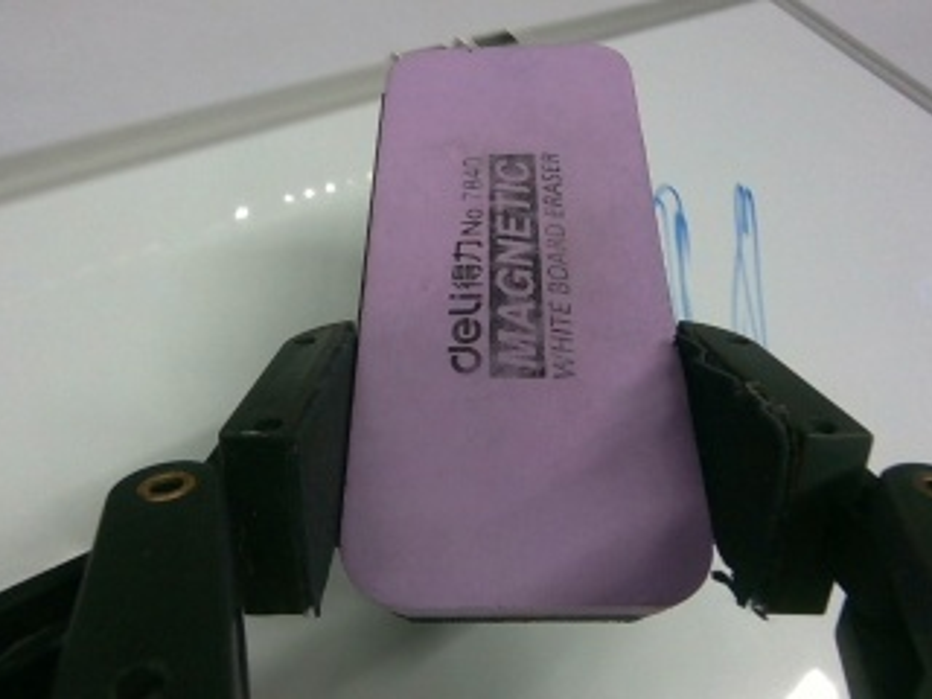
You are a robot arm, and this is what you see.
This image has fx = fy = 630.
Q1. Suppose I rotate this shot 90° clockwise to make it portrait. Will the blue scribble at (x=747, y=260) sit lower or higher in the frame than the purple eraser?
A1. lower

Q2. In a depth map from this camera where larger values mean farther, would the blue scribble have a smaller value than the purple eraser?
A2. no

Q3. If the image is covered over from the bottom upward, is the blue scribble hidden before the purple eraser?
A3. no

Q4. Cropping in from just one edge, from which edge, bottom or top, would the purple eraser survive longer than the blue scribble?
A4. top

